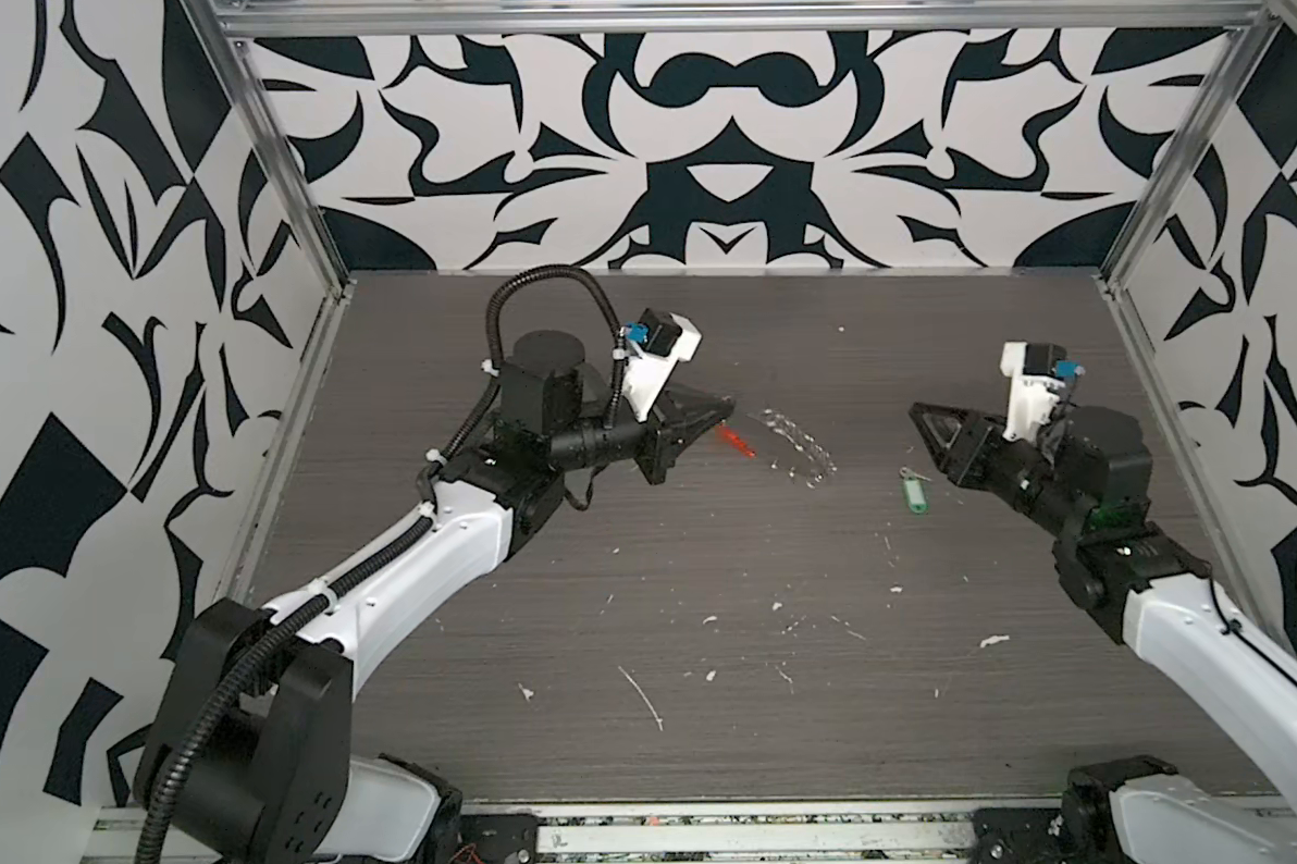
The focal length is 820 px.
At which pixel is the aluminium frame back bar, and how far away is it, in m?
(225, 15), 0.946 m
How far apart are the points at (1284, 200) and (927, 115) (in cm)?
42.1
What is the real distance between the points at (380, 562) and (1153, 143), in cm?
110.9
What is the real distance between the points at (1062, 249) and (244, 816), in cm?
122.4
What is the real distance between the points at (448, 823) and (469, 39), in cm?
83.5
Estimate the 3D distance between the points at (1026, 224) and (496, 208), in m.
0.786
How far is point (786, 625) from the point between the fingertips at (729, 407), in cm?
27.6
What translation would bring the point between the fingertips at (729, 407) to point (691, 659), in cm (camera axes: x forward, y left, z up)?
8.7, 3.6, -27.3
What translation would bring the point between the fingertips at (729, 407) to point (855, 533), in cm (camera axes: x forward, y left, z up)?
18.5, -15.7, -16.0
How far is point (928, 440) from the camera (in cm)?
78.7
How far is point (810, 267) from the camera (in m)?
1.285
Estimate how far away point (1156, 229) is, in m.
1.191
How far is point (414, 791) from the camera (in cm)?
62.5
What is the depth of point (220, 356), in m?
1.002
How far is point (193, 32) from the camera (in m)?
0.949
